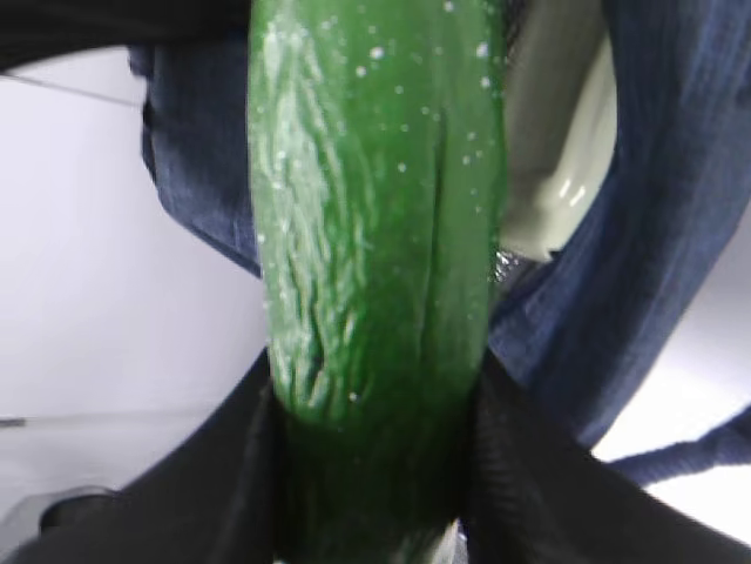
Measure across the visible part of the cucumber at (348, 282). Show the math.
True size: about 3.4 cm
Edge pixels: (265, 282), (491, 282)
Apparent size = 491 - 265 = 226 px
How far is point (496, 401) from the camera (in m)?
0.092
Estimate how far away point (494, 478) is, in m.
0.079
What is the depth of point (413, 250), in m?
0.079
